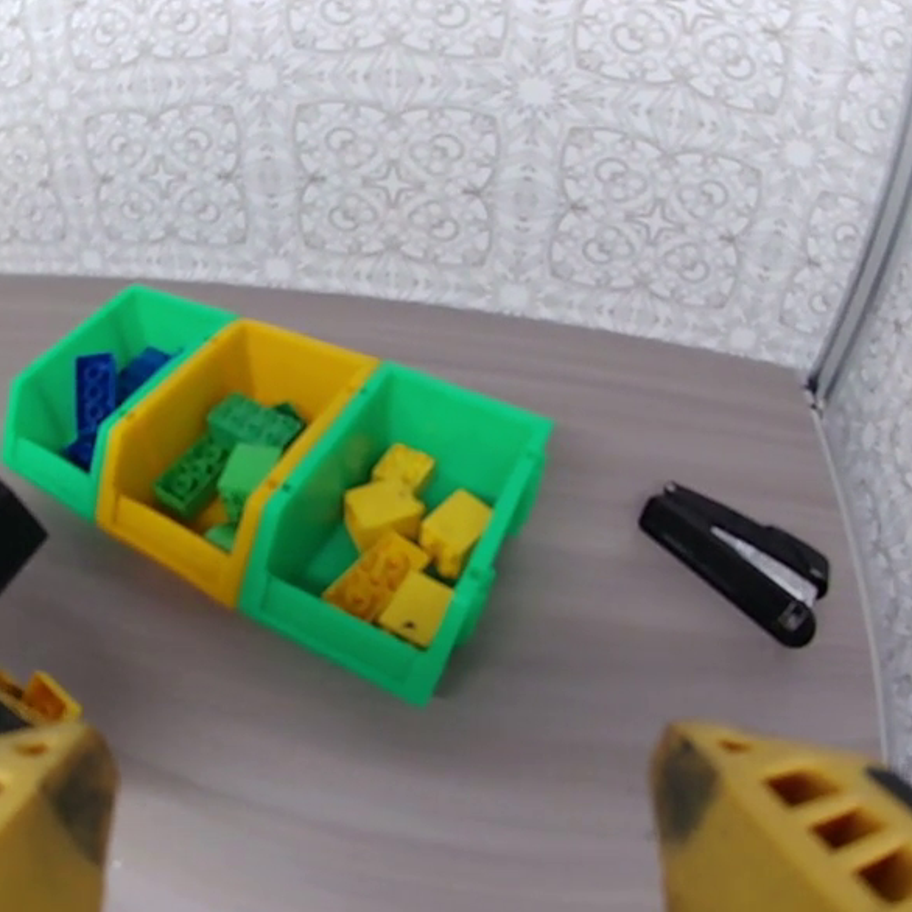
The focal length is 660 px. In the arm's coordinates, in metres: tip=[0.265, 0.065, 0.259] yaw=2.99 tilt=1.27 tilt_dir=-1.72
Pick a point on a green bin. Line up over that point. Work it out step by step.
Green bin: pixel (487, 447)
Going straight down, the gripper lands at: (406, 901)
Gap right in the image ~ 0.058 m
Gap up in the image ~ 0.270 m
Image right, in the arm's axes = (cos(yaw), sin(yaw)) = (cos(2.99), sin(2.99)) = (-0.989, 0.151)
Image up, in the arm's axes = (-sin(yaw), cos(yaw)) = (-0.151, -0.989)
Move = gap right * image right + gap up * image up = 0.058 * (-0.989, 0.151) + 0.270 * (-0.151, -0.989) = (-0.098, -0.258) m
Target = tip + move = (0.265, 0.065) + (-0.098, -0.258) = (0.167, -0.193) m
Length of the move = sqrt((-0.098)**2 + (-0.258)**2) = 0.276 m
Lined up already (within 0.02 m)? 0.276 >= 0.02, so no
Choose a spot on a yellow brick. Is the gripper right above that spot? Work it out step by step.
Yellow brick: pixel (453, 528)
Going straight down, the gripper lands at: (406, 901)
Gap right in the image ~ 0.032 m
Gap up in the image ~ 0.214 m
Image right, in the arm's axes = (cos(yaw), sin(yaw)) = (cos(2.99), sin(2.99)) = (-0.989, 0.151)
Image up, in the arm's axes = (-sin(yaw), cos(yaw)) = (-0.151, -0.989)
Move = gap right * image right + gap up * image up = 0.032 * (-0.989, 0.151) + 0.214 * (-0.151, -0.989) = (-0.064, -0.207) m
Target = tip + move = (0.265, 0.065) + (-0.064, -0.207) = (0.201, -0.142) m
Length of the move = sqrt((-0.064)**2 + (-0.207)**2) = 0.217 m
Lined up (within 0.02 m)? 0.217 >= 0.02, so no
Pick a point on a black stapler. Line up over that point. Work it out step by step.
Black stapler: pixel (769, 571)
Going straight down, the gripper lands at: (406, 901)
Gap right in the image ~ 0.243 m
Gap up in the image ~ 0.173 m
Image right, in the arm's axes = (cos(yaw), sin(yaw)) = (cos(2.99), sin(2.99)) = (-0.989, 0.151)
Image up, in the arm's axes = (-sin(yaw), cos(yaw)) = (-0.151, -0.989)
Move = gap right * image right + gap up * image up = 0.243 * (-0.989, 0.151) + 0.173 * (-0.151, -0.989) = (-0.266, -0.134) m
Target = tip + move = (0.265, 0.065) + (-0.266, -0.134) = (-0.001, -0.069) m
Length of the move = sqrt((-0.266)**2 + (-0.134)**2) = 0.298 m
Lined up already (within 0.02 m)? 0.298 >= 0.02, so no
